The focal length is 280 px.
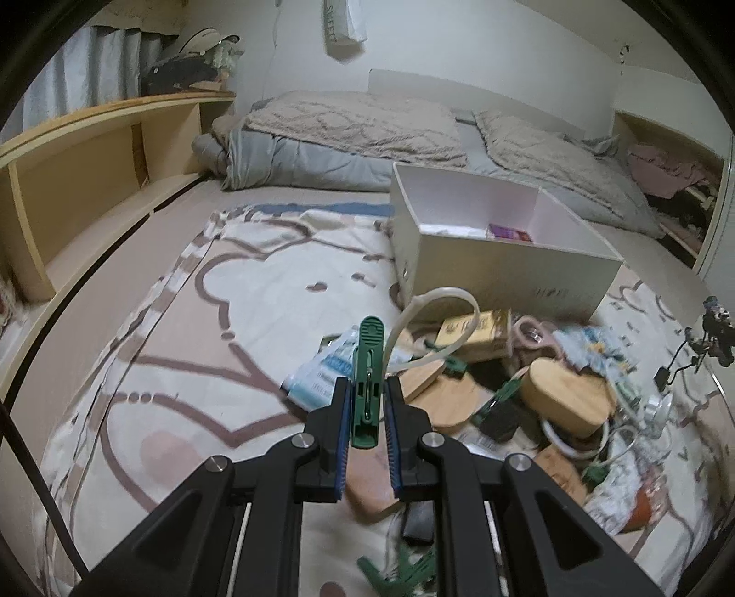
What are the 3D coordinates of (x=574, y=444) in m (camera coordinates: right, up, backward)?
(0.172, -0.107, -0.166)

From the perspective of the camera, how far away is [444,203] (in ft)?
1.571

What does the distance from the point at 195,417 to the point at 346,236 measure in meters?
0.361

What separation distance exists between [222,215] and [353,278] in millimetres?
292

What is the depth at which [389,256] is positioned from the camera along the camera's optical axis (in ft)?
1.392

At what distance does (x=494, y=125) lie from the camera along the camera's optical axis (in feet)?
2.668

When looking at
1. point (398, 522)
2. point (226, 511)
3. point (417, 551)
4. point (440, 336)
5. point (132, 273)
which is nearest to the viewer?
point (226, 511)

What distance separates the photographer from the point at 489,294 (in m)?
0.294

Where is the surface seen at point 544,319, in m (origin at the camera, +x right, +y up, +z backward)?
(0.238, -0.007, -0.321)

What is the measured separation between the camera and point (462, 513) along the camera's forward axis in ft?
0.155

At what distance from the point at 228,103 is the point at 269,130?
1.831 feet

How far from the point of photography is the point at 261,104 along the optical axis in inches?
33.78

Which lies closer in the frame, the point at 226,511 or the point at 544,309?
the point at 226,511

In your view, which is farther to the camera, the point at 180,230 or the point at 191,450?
the point at 180,230

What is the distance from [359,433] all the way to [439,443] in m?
0.040

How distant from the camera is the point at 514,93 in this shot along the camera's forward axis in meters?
0.849

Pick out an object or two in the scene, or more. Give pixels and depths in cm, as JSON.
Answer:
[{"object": "upright green clothespin", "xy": [370, 366], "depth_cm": 10.7}]

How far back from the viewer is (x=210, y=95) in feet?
2.086
